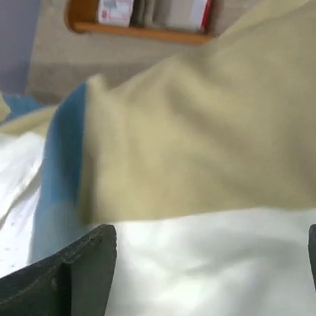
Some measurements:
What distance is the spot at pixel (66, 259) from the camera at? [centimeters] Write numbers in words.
eleven centimetres

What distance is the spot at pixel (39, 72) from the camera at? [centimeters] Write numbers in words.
seventy-one centimetres

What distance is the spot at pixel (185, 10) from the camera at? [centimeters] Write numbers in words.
forty-five centimetres

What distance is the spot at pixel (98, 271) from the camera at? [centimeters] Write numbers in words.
thirteen centimetres

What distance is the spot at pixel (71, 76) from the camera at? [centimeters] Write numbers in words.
sixty-three centimetres

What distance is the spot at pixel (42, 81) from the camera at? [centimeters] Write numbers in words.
sixty-nine centimetres

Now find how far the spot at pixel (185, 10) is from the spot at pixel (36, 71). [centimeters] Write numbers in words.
thirty-six centimetres

